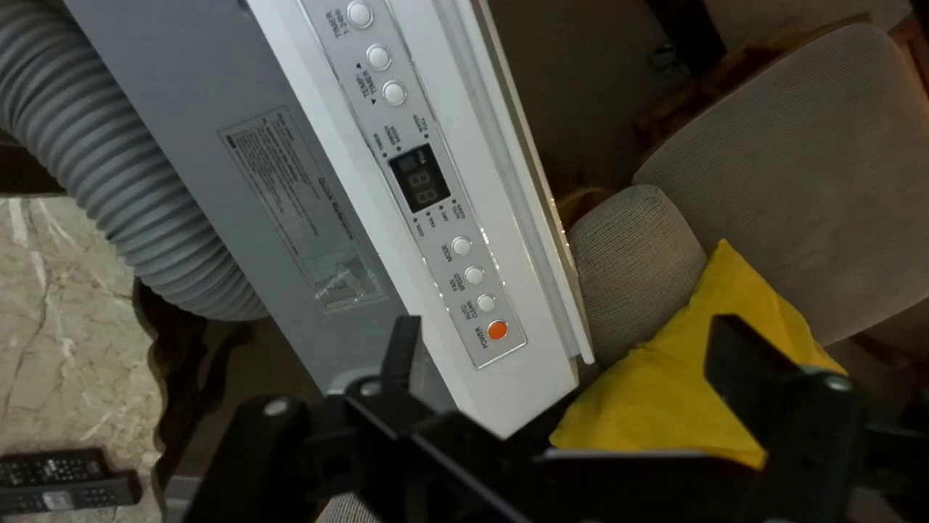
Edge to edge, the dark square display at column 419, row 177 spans 1.2in.
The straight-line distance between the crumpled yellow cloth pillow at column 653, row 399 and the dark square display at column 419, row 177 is 22.3in.
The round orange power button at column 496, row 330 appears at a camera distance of 16.2in.
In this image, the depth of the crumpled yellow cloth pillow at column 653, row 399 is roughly 30.1in.
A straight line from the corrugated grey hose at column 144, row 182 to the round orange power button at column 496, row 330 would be 15.0in long.
